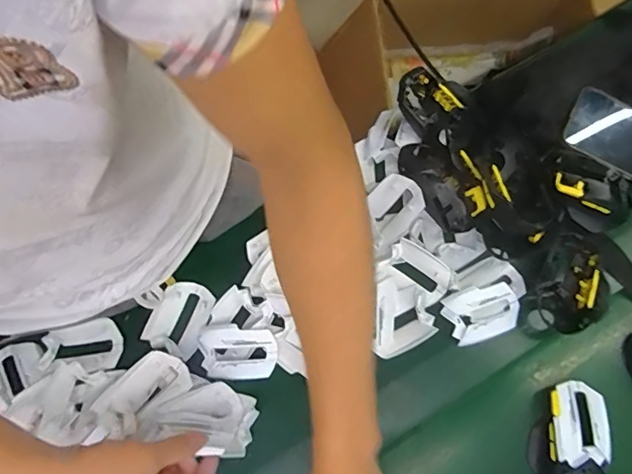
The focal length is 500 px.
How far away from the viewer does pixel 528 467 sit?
509 millimetres

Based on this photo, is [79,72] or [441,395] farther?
[441,395]

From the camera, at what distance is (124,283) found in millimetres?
461

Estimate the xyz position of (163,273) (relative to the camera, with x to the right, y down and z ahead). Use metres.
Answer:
(-0.146, 0.035, 0.502)

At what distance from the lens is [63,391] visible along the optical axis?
533 millimetres

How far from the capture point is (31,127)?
270 mm

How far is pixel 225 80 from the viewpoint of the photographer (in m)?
0.30

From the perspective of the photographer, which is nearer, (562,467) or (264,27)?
(264,27)

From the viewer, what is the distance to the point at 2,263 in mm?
338

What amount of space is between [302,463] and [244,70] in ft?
1.36

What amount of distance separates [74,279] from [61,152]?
14.1 centimetres

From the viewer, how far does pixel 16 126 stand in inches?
10.47

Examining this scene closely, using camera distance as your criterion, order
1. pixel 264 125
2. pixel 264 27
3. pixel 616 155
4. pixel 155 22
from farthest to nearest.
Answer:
1. pixel 616 155
2. pixel 264 125
3. pixel 264 27
4. pixel 155 22

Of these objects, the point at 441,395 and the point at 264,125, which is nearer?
the point at 264,125

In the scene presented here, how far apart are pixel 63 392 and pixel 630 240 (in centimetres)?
63.3

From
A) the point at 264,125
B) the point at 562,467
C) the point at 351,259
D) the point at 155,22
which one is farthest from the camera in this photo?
the point at 562,467

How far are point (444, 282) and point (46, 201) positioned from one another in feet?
1.26

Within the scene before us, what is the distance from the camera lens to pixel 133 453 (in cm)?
40.9

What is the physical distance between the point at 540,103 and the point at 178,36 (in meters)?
0.46

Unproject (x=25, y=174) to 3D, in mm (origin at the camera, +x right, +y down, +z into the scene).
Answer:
(-162, -35, 297)

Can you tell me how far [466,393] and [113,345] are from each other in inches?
15.45

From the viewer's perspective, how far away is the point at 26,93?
246 mm

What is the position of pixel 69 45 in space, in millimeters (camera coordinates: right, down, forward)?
(-102, -80, 218)
